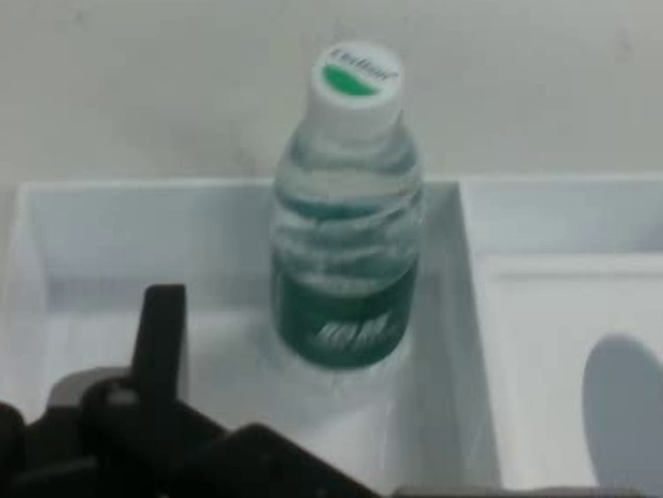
<question>Determine the physical width of the white-and-green cap. No need to be exact. Use a full sentence.</question>
<answer>The physical width of the white-and-green cap comes out to 31 millimeters.</answer>
<question>For this image, determine the depth of the white-and-green cap. No need to be exact. Use a full sentence.</question>
<answer>From the lens, the white-and-green cap is about 364 millimeters away.</answer>
